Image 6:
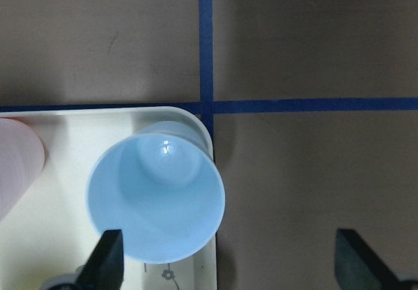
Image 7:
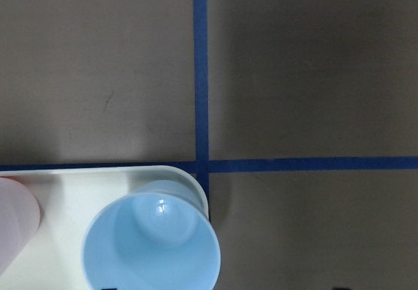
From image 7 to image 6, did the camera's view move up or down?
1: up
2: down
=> 2
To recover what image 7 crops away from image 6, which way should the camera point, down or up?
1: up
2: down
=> 2
